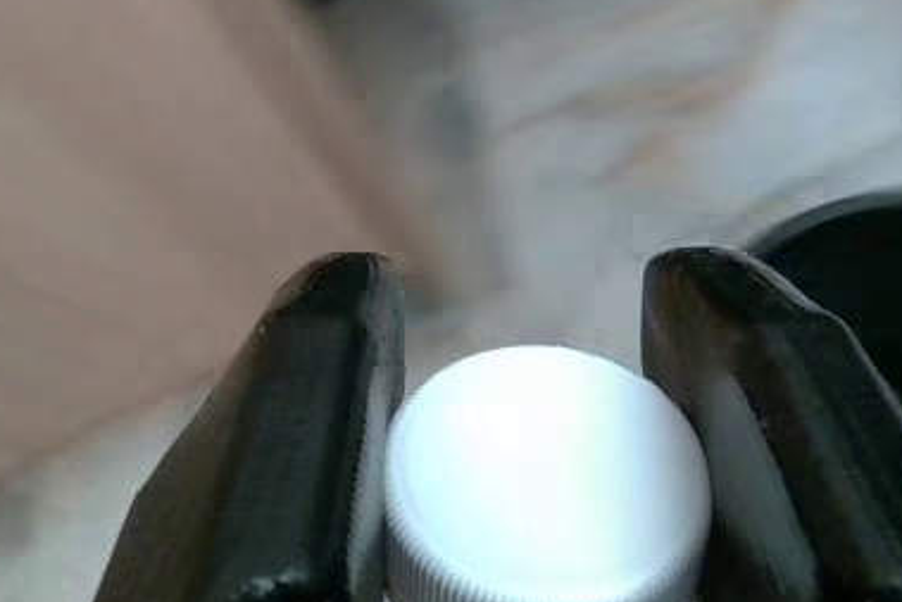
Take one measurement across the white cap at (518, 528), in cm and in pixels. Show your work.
Physical size ≈ 2.4 cm
Edges: (389, 528), (705, 528)
Apparent size = 705 − 389 = 316 px
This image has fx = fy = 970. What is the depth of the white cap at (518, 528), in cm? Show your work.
Depth = focal length × physical size / apparent size = 970 × 2.4 / 316 = 7.4 cm
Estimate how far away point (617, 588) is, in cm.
7.0
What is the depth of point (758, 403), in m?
0.07
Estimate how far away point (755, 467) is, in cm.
6.7
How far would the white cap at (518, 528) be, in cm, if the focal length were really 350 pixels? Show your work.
Depth = focal length × physical size / apparent size = 350 × 2.4 / 316 = 2.7 cm
